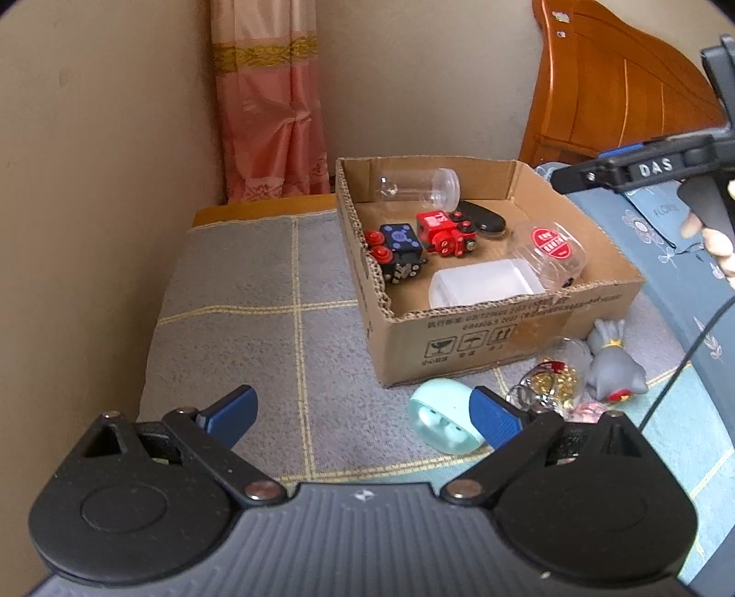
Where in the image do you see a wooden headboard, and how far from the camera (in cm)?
[611, 87], 73.4 cm

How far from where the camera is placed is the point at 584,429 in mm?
77

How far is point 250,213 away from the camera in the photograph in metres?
0.401

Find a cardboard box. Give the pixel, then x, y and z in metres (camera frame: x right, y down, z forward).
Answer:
[487,326], at (0.082, 0.012, 0.216)

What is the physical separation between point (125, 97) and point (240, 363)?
0.341 m

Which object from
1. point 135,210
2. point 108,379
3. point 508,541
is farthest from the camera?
point 135,210

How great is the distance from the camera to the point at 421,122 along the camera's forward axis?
977mm

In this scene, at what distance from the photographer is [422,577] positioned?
3.8 centimetres

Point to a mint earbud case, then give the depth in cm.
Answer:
[441, 420], 21.2 cm

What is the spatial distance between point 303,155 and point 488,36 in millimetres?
721

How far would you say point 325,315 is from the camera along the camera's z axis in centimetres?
29.4

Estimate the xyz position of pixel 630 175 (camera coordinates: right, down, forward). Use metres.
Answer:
(0.150, -0.075, 0.139)

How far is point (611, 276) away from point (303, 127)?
654mm

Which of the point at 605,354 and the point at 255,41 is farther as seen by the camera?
the point at 255,41

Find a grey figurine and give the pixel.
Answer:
(613, 363)

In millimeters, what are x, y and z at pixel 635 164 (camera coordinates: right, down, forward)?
(151, -80, 133)

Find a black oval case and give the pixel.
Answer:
(483, 218)

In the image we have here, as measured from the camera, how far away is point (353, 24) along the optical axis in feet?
2.355

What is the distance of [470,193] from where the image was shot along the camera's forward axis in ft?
1.381

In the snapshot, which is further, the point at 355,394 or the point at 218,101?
the point at 218,101

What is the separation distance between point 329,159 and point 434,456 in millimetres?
1015

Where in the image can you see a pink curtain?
(271,115)

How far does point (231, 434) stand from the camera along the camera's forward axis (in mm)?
110
